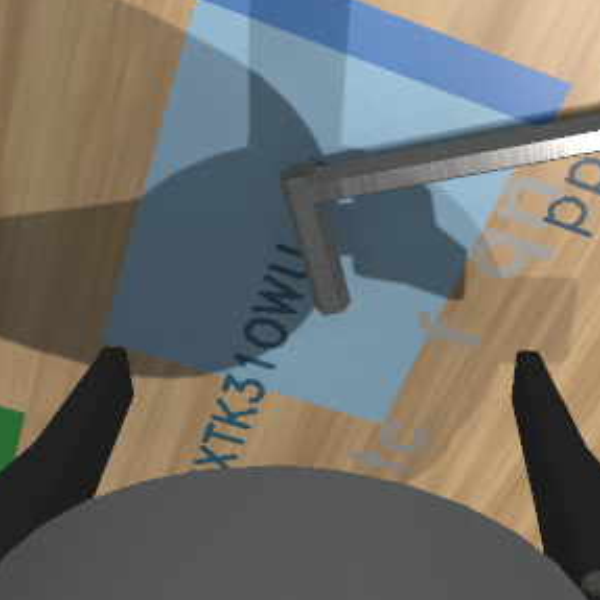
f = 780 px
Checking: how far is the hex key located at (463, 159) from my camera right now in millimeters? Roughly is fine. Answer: 151 mm
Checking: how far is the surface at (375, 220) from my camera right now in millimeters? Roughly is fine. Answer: 168 mm
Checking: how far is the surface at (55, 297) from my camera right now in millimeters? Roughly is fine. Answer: 185 mm
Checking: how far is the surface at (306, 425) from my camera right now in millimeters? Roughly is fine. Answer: 201 mm
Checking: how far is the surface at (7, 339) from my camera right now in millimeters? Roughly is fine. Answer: 193 mm
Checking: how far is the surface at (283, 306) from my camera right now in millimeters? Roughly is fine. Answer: 182 mm
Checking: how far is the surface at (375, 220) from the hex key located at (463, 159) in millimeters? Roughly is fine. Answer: 25 mm
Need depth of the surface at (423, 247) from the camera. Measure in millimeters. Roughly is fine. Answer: 170 mm
